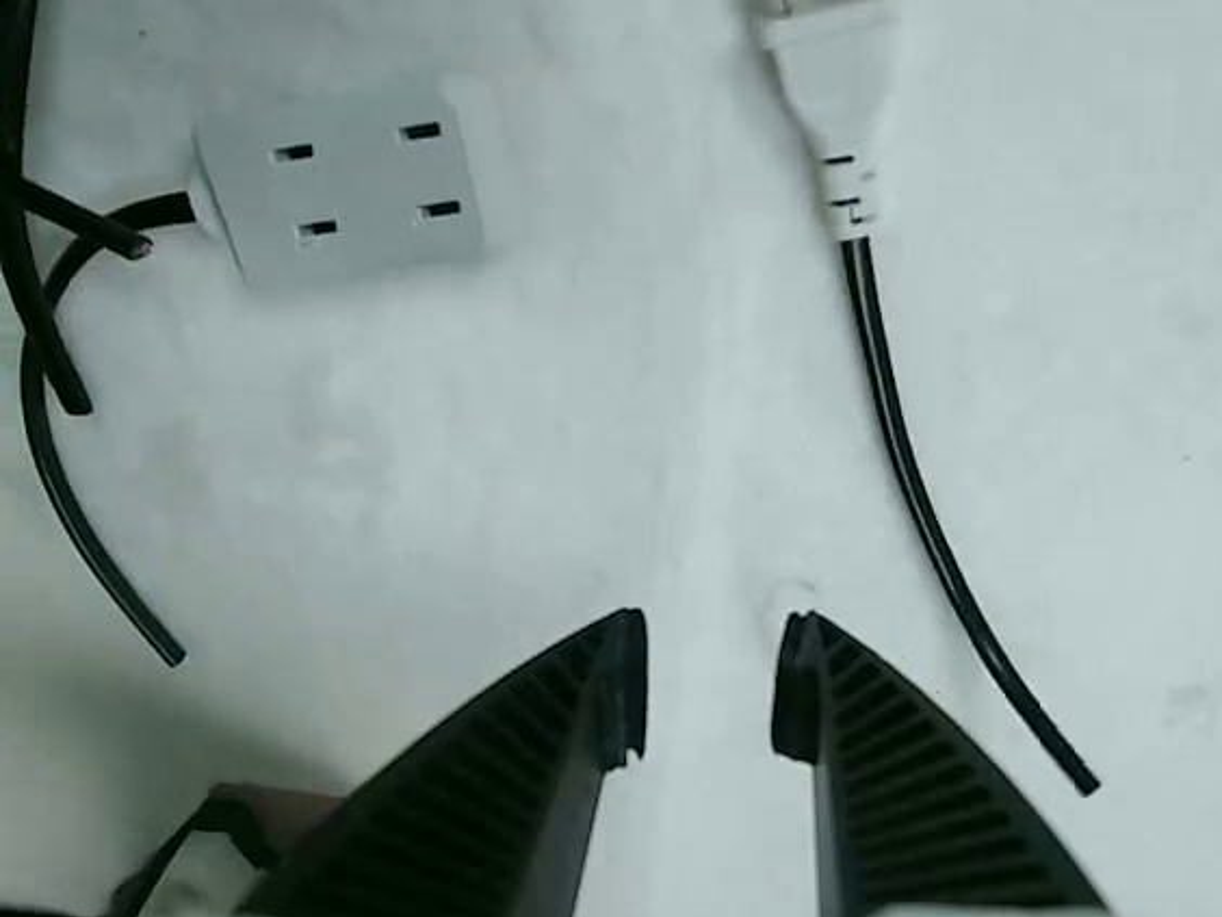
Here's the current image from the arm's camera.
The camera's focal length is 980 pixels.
Distance of the white plug from the lens (centimeters)?
=> ~16.8 cm.
The length of the grey socket block is what (centimeters)?
=> ~4.3 cm.
Of the grey socket block and the bench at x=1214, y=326, which one is farther from the camera?
=> The bench.
